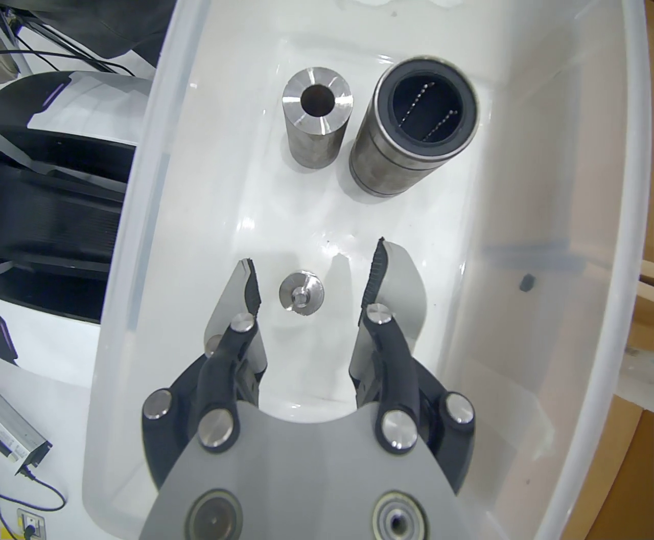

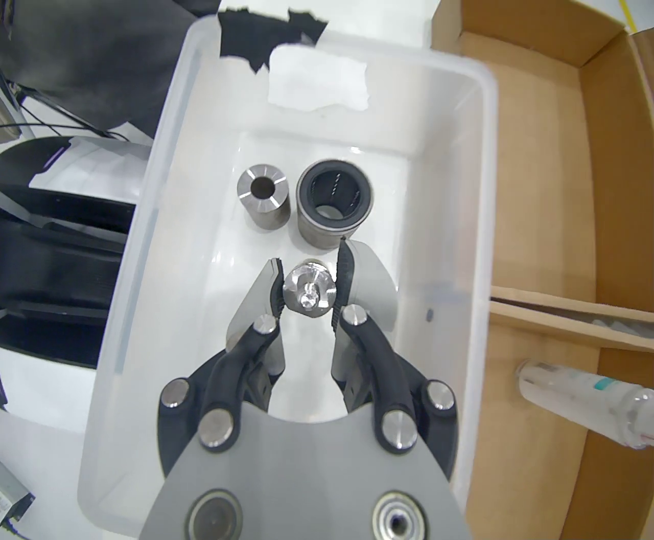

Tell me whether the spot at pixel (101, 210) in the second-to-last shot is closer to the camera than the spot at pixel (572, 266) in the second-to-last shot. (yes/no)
No
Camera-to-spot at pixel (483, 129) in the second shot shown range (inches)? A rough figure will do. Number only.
6
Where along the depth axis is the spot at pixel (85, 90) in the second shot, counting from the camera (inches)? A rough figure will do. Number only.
14
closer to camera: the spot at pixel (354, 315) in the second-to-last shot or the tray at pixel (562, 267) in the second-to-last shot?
tray at pixel (562, 267) in the second-to-last shot
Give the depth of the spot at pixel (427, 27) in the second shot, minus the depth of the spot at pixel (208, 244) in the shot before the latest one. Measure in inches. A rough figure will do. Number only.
4
